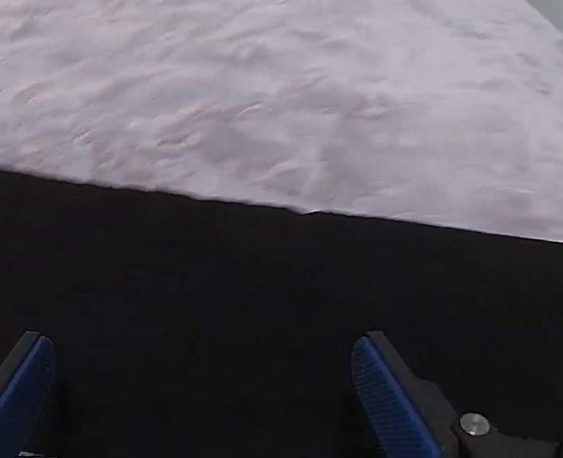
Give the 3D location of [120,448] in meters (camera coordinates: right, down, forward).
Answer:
(-0.053, 0.078, 0.126)

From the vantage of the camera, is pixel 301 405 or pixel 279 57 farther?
pixel 279 57

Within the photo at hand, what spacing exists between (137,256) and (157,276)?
1.4cm

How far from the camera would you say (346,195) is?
225 millimetres

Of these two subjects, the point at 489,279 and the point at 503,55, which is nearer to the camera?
the point at 489,279

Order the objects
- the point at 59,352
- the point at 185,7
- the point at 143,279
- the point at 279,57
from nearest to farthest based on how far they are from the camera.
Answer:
the point at 59,352
the point at 143,279
the point at 279,57
the point at 185,7

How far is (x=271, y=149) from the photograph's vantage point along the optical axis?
24.1cm

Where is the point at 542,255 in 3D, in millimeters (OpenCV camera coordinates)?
(153, 16, 211)

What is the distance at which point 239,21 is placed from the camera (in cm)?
35.1

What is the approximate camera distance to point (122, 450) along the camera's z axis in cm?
12.6

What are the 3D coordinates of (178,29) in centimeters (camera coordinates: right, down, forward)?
(-8.4, -17.5, 33.1)

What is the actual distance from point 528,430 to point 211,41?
1.120ft

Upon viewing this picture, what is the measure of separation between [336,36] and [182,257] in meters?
0.27

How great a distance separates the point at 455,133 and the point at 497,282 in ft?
0.40

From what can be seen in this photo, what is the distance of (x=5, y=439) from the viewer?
68mm

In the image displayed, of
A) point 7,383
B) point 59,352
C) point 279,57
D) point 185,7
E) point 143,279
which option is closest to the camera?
point 7,383

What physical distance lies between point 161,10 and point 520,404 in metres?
0.41

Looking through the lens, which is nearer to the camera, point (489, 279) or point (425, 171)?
point (489, 279)

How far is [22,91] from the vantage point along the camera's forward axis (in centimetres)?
26.2

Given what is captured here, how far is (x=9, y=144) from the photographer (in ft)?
0.73

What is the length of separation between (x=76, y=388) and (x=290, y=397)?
8.1 centimetres

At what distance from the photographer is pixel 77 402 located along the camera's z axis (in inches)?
5.23

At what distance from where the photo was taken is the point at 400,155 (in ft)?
0.82
